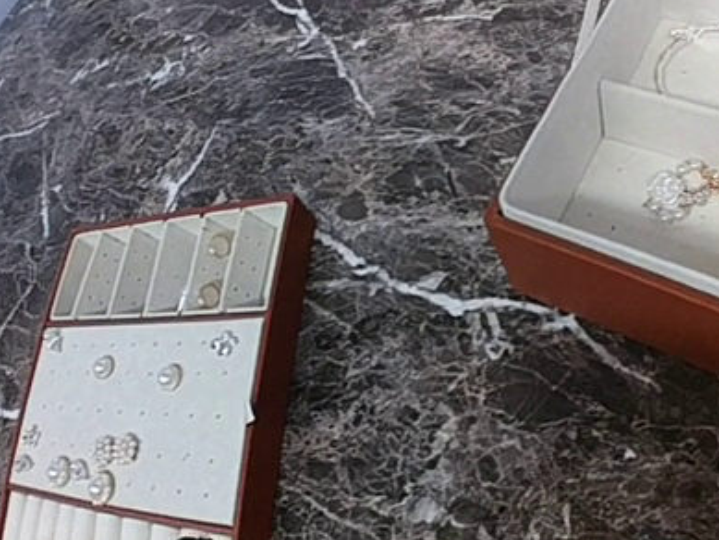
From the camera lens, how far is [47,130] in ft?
1.54

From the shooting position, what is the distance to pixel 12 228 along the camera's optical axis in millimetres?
425

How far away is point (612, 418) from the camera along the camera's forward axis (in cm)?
21.4

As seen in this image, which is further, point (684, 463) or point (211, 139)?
point (211, 139)

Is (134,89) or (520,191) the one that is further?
(134,89)

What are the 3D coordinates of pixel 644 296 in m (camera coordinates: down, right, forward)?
(0.009, 0.088, 0.183)

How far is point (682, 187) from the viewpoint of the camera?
232 mm

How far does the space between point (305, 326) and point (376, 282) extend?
3.7 cm

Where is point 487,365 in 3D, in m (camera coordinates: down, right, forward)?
(0.037, 0.050, 0.243)

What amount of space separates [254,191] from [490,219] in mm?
167

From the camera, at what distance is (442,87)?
0.32 meters

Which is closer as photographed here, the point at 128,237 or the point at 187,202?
the point at 128,237

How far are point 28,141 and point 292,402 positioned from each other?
1.189ft

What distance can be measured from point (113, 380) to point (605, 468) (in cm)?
22.0

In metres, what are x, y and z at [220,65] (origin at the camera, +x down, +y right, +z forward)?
(-0.136, -0.095, 0.406)

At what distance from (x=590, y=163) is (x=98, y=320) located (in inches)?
9.80

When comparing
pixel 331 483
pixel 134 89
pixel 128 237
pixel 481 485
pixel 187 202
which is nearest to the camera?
pixel 481 485

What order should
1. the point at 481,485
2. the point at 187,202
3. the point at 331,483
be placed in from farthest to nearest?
the point at 187,202
the point at 331,483
the point at 481,485

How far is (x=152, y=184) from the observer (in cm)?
37.6

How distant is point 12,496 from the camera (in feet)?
0.93

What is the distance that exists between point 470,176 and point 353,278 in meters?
0.07

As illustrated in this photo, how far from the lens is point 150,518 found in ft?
0.80

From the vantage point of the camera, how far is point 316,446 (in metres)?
0.26
